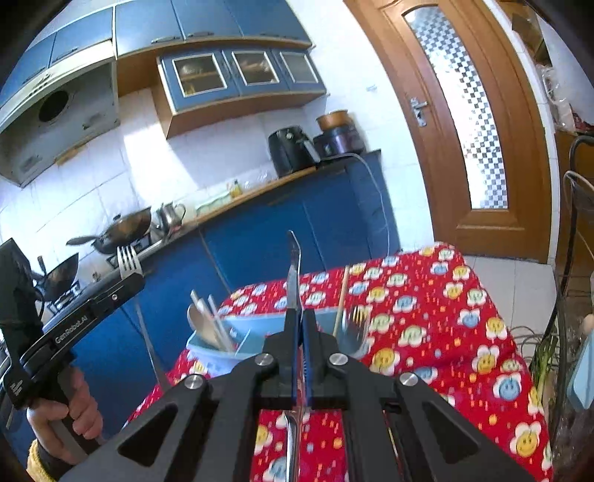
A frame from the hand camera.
The z-distance from the camera to the spot at (171,160) is 106.3 centimetres.
Comparing how far the spot at (164,313) and the spot at (220,84) are from the camera, the nearer is the spot at (164,313).
The range from the camera to the spot at (400,352) is 25.0 centimetres.
